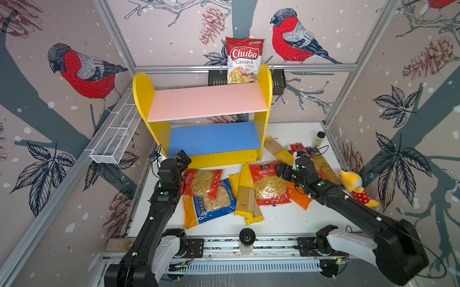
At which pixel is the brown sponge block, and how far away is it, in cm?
(119, 244), 71.9 cm
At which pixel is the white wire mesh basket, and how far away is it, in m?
(109, 148), 0.712 m
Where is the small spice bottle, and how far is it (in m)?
(318, 140), 1.049 m
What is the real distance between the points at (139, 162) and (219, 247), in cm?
64.1
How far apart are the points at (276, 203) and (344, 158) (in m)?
0.575
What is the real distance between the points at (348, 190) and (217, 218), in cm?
66.9
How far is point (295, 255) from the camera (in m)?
0.733
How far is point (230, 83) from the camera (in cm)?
90.6
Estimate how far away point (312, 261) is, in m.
0.716
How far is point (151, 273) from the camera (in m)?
0.407
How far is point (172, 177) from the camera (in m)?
0.606
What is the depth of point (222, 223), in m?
0.819
